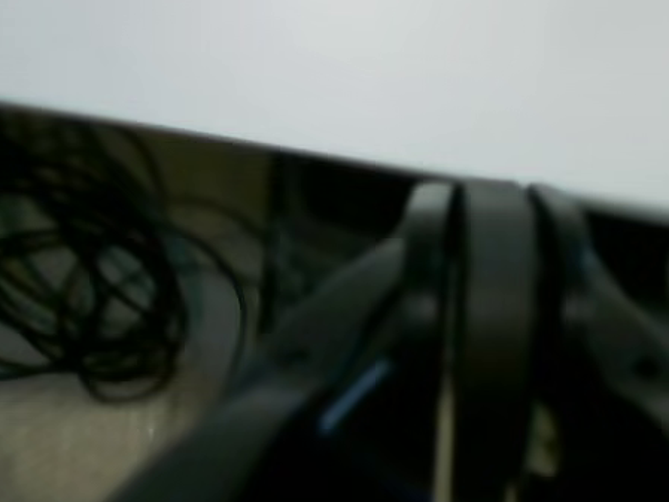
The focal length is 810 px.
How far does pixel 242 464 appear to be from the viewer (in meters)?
0.073

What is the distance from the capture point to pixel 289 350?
9.1 centimetres

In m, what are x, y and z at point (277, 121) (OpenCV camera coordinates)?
(-0.012, -0.029, 0.192)

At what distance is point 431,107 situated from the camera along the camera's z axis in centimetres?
20.0

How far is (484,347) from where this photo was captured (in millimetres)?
94

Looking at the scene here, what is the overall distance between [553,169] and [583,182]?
1.0cm

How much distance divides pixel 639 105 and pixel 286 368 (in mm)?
165

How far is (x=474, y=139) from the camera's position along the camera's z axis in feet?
0.668

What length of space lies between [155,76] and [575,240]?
0.114 m

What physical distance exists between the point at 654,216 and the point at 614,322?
0.482ft

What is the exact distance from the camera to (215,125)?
0.188 metres

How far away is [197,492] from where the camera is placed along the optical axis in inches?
2.77

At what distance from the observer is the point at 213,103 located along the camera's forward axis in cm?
18.8

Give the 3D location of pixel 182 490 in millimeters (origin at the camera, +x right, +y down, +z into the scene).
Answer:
(-12, 20, 71)

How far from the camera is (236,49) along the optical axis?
188 millimetres

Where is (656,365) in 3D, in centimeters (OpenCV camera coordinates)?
(3.4, 1.2, 8.2)

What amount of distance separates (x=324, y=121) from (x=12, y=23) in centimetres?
6.4
